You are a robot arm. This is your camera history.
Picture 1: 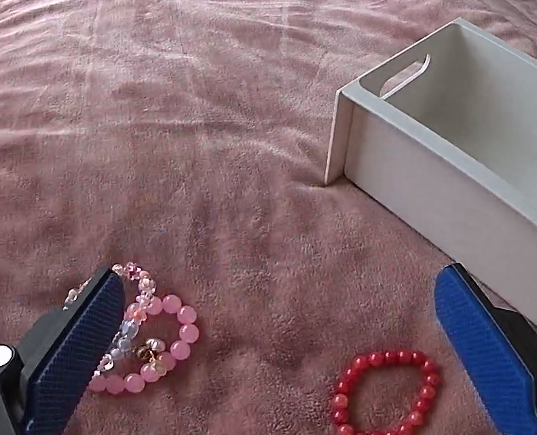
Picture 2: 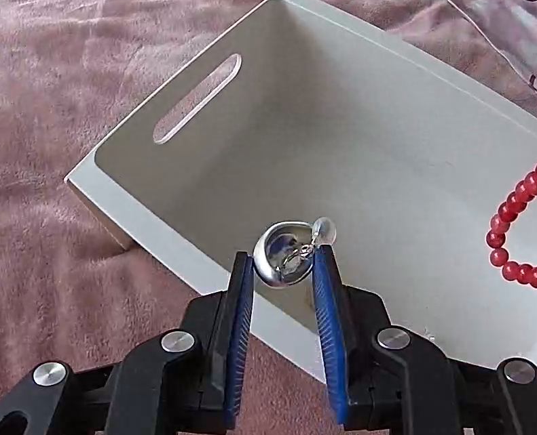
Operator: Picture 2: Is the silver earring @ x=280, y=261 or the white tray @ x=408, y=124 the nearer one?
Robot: The silver earring
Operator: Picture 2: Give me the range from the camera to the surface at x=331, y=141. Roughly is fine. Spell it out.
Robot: Thirty-one centimetres
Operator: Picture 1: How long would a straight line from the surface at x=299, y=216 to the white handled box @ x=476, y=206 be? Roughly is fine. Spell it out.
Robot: Thirteen centimetres
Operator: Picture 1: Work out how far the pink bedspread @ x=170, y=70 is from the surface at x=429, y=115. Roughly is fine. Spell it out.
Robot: Twenty-seven centimetres
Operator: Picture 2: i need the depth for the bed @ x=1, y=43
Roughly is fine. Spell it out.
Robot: Thirty-three centimetres
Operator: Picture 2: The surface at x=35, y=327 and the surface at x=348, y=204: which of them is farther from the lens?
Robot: The surface at x=348, y=204
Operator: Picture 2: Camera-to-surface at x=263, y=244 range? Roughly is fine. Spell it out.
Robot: Thirteen centimetres
